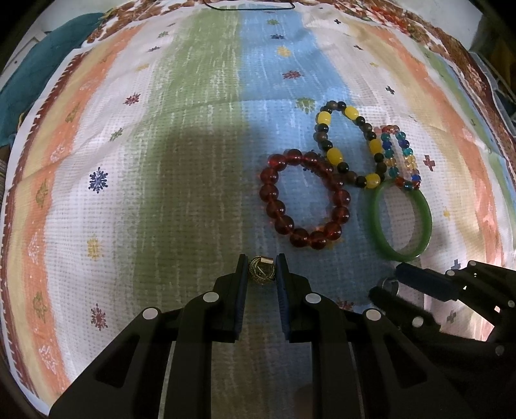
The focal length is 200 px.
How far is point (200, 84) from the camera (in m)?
0.17
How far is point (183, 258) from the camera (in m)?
0.12
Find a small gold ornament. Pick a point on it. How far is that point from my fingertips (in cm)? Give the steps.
Where the fingertips would meet: pixel (261, 264), depth ≈ 13.1 cm
Small gold ornament: pixel (261, 274), depth ≈ 12.1 cm
Ahead = object depth - fingertip depth = 12.1 - 13.1 = -1.0 cm
Right of the fingertips ≈ 0.0 cm
Down from the fingertips ≈ 0.4 cm
Total distance = √(ahead² + right² + down²) = √((-1.0)² + 0.0² + 0.4²) = 1.1 cm
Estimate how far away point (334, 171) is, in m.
0.15
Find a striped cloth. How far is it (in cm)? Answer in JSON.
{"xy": [193, 128], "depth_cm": 15.0}
